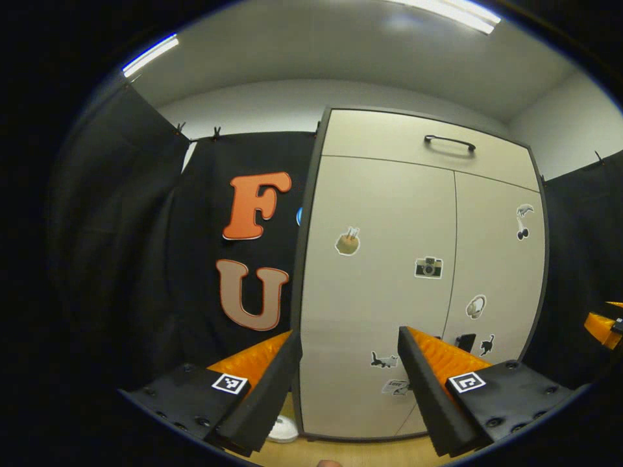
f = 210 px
Could you estimate how far point <357, 157> is from the camera? Give it in cm. Approximately 37.0 centimeters
From this vantage point, how far off is point <181, 176>? Give it in cm. Approximately 87.1 centimeters
I want to know how far point <272, 234> is from the camera. Give it in cm. Approximately 80.3 centimeters
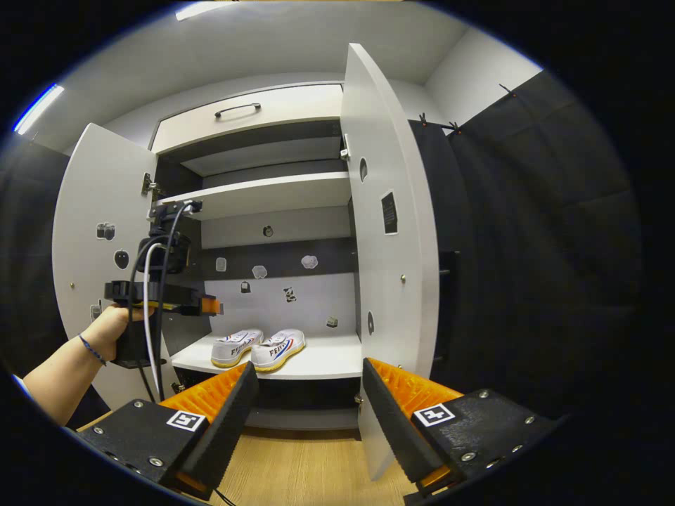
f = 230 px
Could you estimate how far point <166, 120> is from the camera? Give it in cm. Approximately 38.0 centimeters
From this vantage point, how far off is point <445, 127>? Give it in cm. Approximately 91.7 centimeters
I want to know how far point <378, 149> is from the camera. Give it in cm. Approximately 20.9 centimeters
